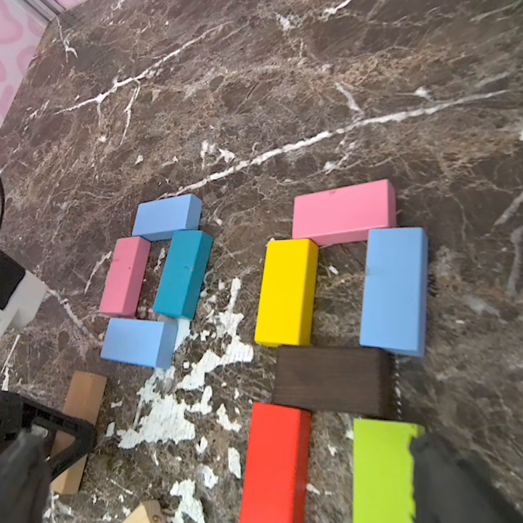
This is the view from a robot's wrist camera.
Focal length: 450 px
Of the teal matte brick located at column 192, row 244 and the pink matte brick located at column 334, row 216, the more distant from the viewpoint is the teal matte brick.
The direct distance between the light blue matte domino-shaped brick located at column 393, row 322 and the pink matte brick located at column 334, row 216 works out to 69 mm.
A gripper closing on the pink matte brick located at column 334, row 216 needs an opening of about 31 mm.
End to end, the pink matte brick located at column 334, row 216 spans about 63 mm.
